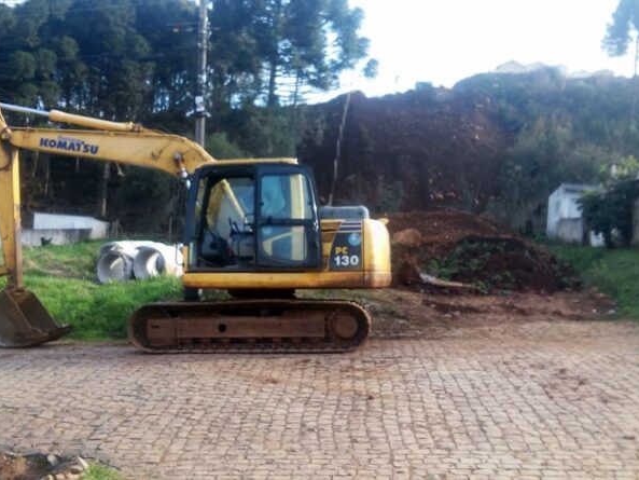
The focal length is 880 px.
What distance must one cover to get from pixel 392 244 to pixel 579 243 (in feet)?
35.9

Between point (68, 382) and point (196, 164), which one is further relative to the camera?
point (196, 164)

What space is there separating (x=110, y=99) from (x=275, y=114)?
7.77 meters

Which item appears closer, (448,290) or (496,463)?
(496,463)

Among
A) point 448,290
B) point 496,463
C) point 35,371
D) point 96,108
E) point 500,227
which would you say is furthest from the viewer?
point 96,108

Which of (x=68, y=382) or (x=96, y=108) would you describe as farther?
(x=96, y=108)

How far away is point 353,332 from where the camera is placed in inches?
475

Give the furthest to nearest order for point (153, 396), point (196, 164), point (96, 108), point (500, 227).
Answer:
point (96, 108) > point (500, 227) > point (196, 164) > point (153, 396)

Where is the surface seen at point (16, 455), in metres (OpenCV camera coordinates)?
(-2.38, 1.69, 6.92)

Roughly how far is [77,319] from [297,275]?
5.18m

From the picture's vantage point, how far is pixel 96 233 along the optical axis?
3843 cm

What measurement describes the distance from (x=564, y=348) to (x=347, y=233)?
10.8 ft

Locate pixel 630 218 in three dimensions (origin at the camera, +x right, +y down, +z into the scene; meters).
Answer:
(9.79, -0.68, 27.57)

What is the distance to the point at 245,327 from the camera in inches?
473

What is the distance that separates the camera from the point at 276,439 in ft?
24.1

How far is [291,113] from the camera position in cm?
4345

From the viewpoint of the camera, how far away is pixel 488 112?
2355 inches

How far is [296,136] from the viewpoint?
4366 cm

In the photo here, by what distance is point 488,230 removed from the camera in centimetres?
2853

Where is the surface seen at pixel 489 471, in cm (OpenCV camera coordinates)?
(126, 172, 651)

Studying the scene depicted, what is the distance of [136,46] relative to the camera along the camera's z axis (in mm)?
40047

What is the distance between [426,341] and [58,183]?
37.5 metres

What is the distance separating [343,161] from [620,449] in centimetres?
4850
